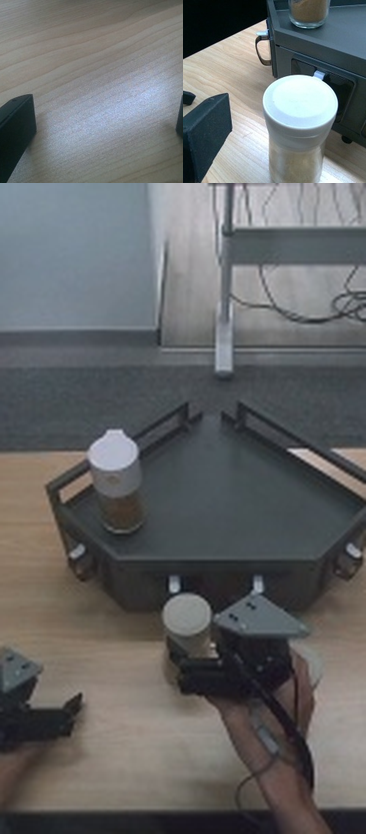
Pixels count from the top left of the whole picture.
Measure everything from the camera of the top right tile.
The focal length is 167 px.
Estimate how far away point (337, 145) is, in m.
0.224
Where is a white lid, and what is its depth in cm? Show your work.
Location: (300, 111)
Endpoints: (264, 107), (337, 107)
Span in the image = 337 - 264 = 73 px
True span ~ 5.1 cm
Depth = focal length * true span / span in the image = 167 * 5.1 / 73 = 11.7 cm
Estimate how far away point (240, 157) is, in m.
0.217
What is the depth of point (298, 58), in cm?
18.3
